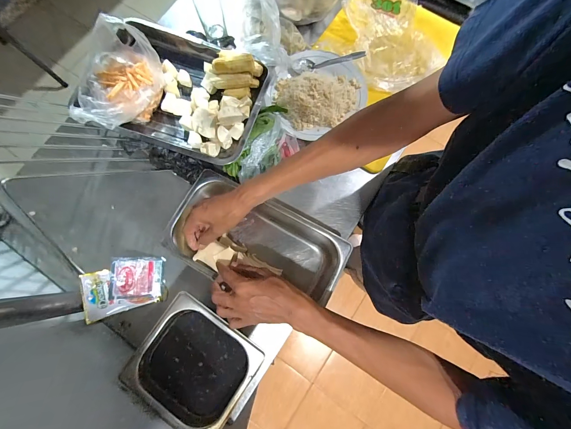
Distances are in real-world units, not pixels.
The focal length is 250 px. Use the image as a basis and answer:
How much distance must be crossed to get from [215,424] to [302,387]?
100.3cm

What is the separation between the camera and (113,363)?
419mm

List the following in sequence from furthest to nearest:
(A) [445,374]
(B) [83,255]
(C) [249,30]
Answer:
(C) [249,30], (B) [83,255], (A) [445,374]

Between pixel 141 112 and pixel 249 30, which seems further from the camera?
pixel 249 30

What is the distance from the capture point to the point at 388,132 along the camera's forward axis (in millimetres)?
323

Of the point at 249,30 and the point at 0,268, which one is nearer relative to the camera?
the point at 0,268

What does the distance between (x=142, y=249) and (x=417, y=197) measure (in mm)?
552

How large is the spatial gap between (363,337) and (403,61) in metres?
0.60

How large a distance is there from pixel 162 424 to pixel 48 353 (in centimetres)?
20.0

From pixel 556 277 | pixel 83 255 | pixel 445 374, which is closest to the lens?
pixel 556 277

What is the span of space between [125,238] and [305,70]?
1.795 feet

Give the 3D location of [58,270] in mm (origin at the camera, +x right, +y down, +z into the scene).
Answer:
(-467, 116, 525)

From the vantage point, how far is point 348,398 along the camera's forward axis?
1203 millimetres

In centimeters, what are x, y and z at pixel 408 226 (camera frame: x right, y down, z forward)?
(19.6, 1.9, 40.2)

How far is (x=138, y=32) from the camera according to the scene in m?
0.43

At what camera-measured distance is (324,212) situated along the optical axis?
0.54 metres

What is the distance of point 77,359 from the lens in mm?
393

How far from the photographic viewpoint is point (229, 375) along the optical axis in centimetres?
41.2

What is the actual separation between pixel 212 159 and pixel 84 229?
0.33 meters

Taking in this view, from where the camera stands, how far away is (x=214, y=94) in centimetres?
54.3

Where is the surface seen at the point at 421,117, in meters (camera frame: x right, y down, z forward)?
(0.162, -0.115, 0.300)

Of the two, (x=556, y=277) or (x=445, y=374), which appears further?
(x=445, y=374)

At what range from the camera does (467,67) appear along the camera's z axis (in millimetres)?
239
